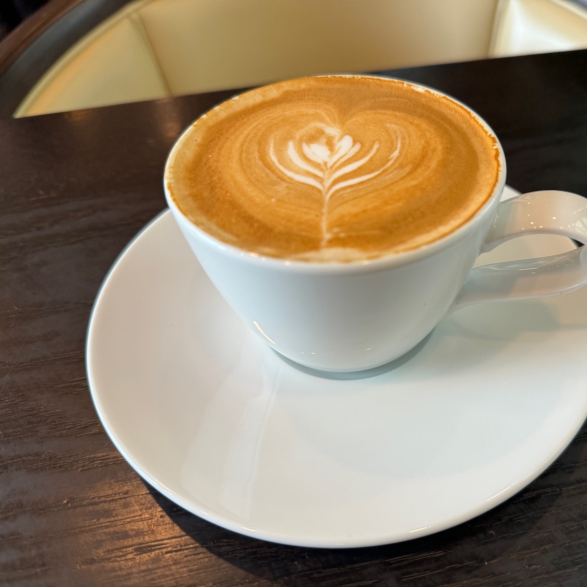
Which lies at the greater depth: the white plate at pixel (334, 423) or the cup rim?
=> The white plate sits farther back.
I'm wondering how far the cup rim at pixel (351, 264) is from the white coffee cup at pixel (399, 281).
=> Roughly 0.016 meters in a straight line.
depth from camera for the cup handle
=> It's roughly 0.230 meters from the lens.
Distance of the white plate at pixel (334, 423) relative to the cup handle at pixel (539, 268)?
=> roughly 0.083 meters
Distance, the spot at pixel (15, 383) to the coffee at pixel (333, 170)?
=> Best guess: 0.128 meters.
